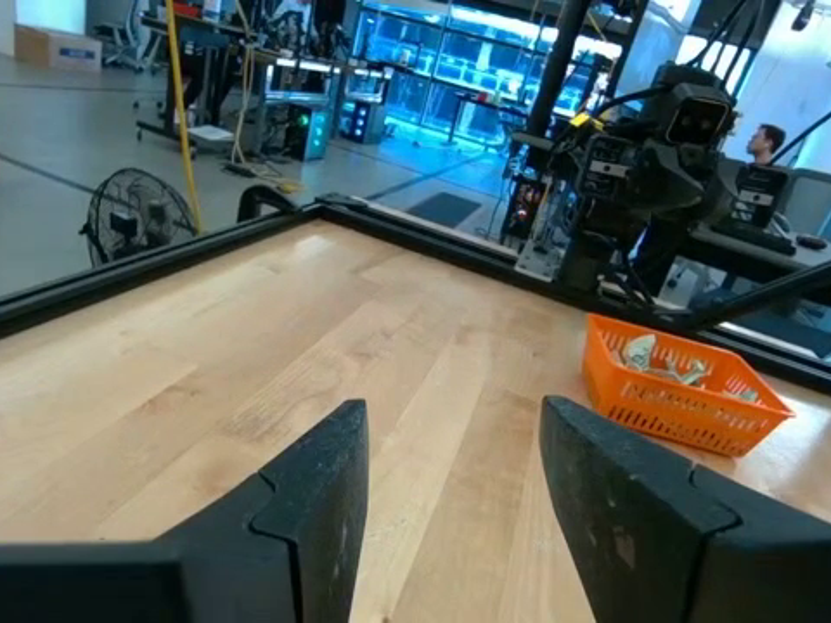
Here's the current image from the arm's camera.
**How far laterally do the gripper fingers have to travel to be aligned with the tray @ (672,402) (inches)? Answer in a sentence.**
The left/right displacement of the tray @ (672,402) relative to the tool tip is 8 inches to the right.

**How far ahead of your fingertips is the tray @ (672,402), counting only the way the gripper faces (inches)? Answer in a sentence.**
Looking down the gripper's axis, the fingertips are behind the tray @ (672,402) by 12 inches.

